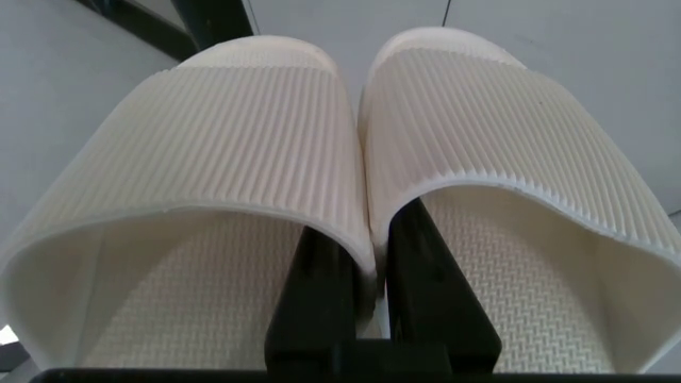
the spot at (580, 59) camera range (cm)	35.0
estimated 3D distance, the spot at (580, 59) to the spot at (362, 59) (cm)	23.0
the spot at (362, 59) depth value (cm)	41.9
